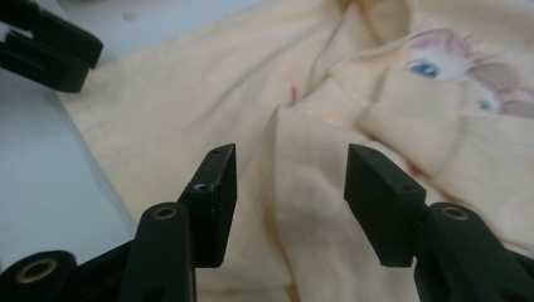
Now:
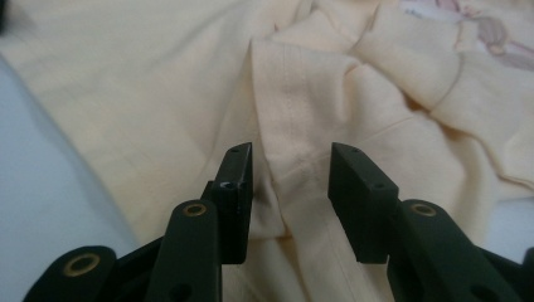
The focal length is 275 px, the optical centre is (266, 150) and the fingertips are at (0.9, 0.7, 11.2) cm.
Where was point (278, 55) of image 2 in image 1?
[296, 128]
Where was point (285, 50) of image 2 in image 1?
[302, 122]
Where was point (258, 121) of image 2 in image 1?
[277, 186]
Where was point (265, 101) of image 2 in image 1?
[282, 167]
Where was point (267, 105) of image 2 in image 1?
[284, 171]
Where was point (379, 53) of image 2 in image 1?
[384, 125]
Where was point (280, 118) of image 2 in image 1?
[294, 182]
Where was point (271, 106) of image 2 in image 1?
[287, 172]
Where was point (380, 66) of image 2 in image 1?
[386, 137]
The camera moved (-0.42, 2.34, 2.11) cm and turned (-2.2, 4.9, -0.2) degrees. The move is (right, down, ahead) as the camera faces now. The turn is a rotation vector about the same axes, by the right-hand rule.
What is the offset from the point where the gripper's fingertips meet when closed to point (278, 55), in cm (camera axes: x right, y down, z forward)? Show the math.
In image 1: (296, 128)
Lens distortion: small
Corrected for the turn = (296, 128) rotated by (2.2, -4.9, 0.2) degrees = (273, 118)
Shift in y = 118 − 55 = 63 px
Pixels from centre = 118 − 150 = -32 px
Depth = (focal length × move down − pixels from centre × move ahead) / shift = (275 × 2.34 − (-32) × 2.11) / 63 = (643.5 − (-67.52)) / 63 = 711.02 / 63 = 11.3 cm
Right of the camera = (x − centre x) × depth / focal length = (278 − 266) × 11.3 / 275 = 0.5 cm
Down from the camera = (y − centre y) × depth / focal length = (55 − 150) × 11.3 / 275 = -3.9 cm
Offset = (right, down, depth) − fingertips = (0.5, -3.9, 11.3) − (0.9, 0.7, 11.2) = (-0.4, -4.6, 0.1) cm
Would closing now pinch that exact spot? no
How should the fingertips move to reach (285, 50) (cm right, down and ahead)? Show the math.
In image 1: (302, 122)
Lens distortion: small
Corrected for the turn = (302, 122) rotated by (2.2, -4.9, 0.2) degrees = (279, 112)
Shift in y = 112 − 50 = 62 px
Pixels from centre = 112 − 150 = -38 px
Depth = (focal length × move down − pixels from centre × move ahead) / shift = (275 × 2.34 − (-38) × 2.11) / 62 = (643.5 − (-80.18)) / 62 = 723.68 / 62 = 11.7 cm
Right of the camera = (x − centre x) × depth / focal length = (285 − 266) × 11.7 / 275 = 0.8 cm
Down from the camera = (y − centre y) × depth / focal length = (50 − 150) × 11.7 / 275 = -4.3 cm
Offset = (right, down, depth) − fingertips = (0.8, -4.3, 11.7) − (0.9, 0.7, 11.2) = (-0.1, -5.0, 0.5) cm
Would closing now pinch that exact spot? no
